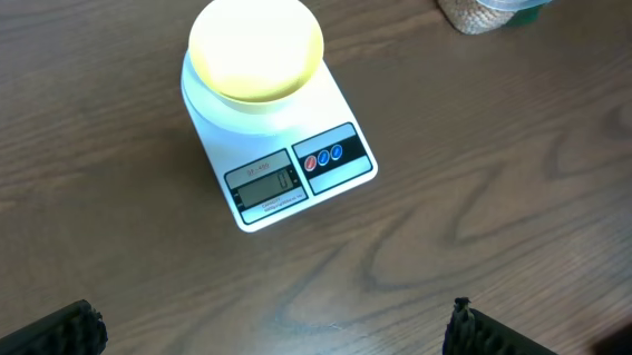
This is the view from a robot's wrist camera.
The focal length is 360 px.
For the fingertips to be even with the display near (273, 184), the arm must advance 0.253 m.
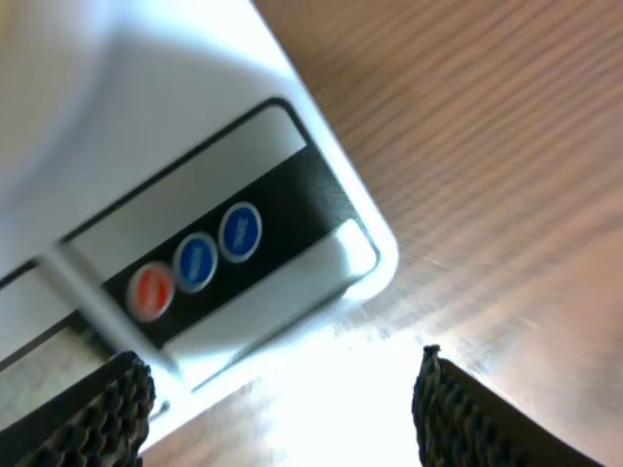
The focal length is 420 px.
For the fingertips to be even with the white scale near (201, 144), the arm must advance 0.034 m.
